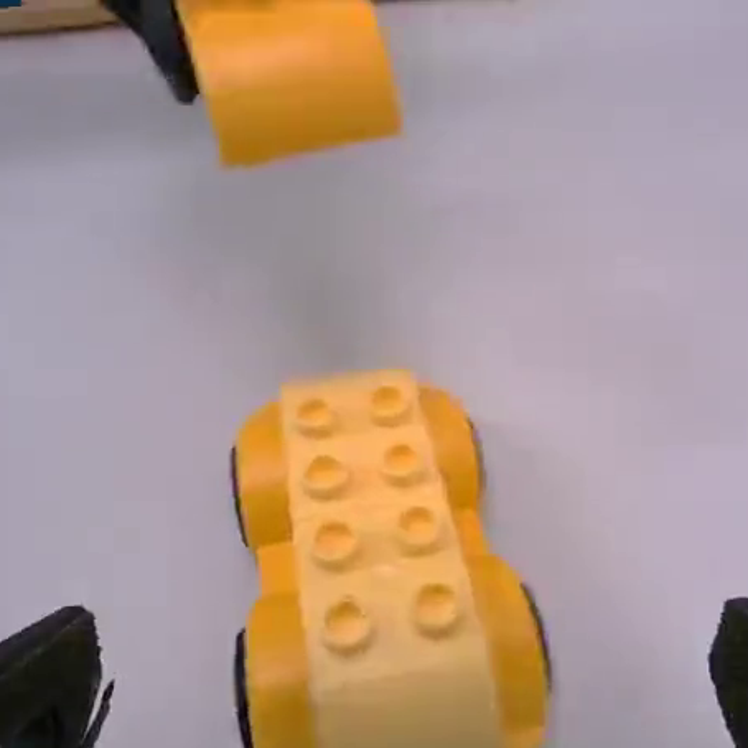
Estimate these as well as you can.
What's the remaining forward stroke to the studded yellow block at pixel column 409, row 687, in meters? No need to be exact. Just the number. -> 0.01
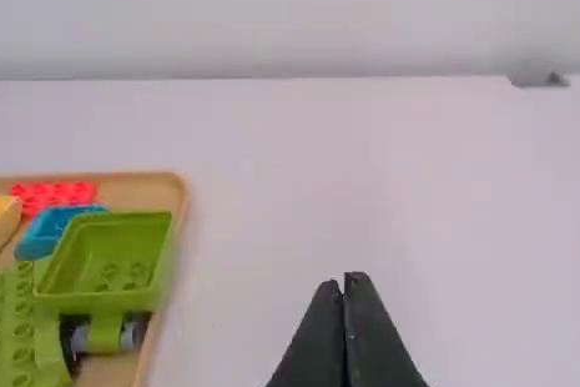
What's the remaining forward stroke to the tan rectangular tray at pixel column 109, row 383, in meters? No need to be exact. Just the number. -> 0.10
